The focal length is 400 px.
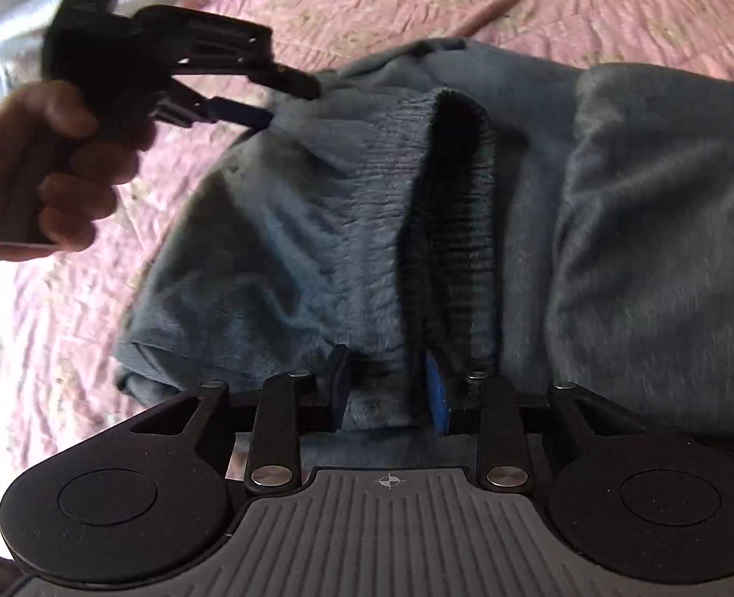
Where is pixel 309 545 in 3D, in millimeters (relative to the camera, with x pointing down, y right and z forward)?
(33, -8, 45)

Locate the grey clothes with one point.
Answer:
(652, 232)

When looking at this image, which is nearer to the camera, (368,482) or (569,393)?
(368,482)

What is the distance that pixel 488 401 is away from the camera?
0.082 metres

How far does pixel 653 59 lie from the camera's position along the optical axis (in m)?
0.278

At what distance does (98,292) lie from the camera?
332 mm

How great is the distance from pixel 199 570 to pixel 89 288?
1.331ft

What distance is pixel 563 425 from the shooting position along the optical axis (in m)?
0.070

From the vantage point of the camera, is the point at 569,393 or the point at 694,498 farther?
the point at 569,393

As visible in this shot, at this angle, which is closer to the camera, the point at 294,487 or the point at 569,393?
the point at 294,487

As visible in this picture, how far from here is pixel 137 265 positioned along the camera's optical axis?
1.078ft

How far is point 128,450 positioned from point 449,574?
58 mm

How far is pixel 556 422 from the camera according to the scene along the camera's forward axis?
7.4cm

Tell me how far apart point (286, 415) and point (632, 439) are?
0.069 meters

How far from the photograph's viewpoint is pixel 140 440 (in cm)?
6.4

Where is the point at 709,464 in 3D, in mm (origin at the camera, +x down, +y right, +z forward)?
(31, 60, 47)

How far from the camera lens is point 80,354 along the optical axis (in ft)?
0.978

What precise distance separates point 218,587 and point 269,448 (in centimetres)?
3.2
